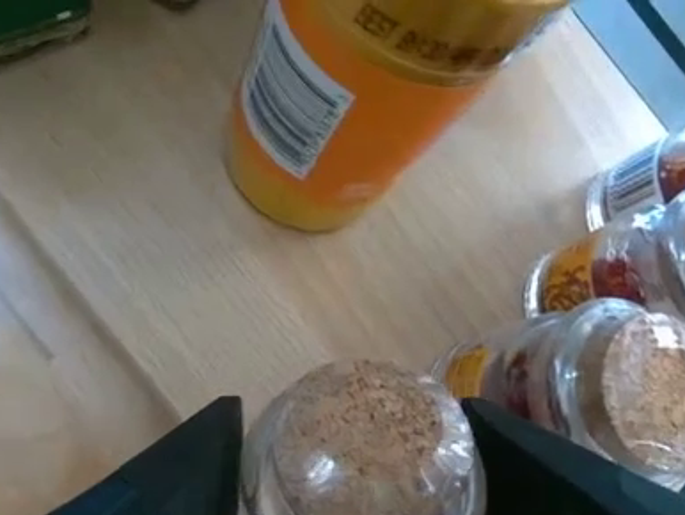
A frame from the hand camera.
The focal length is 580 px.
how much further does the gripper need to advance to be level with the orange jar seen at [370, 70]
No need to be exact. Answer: 0.04 m.
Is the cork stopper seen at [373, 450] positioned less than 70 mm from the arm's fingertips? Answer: Yes.
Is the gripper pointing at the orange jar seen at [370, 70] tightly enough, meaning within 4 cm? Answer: No.
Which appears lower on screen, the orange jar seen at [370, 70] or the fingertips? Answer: The fingertips.
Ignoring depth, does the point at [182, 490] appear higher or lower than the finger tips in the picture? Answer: Lower.
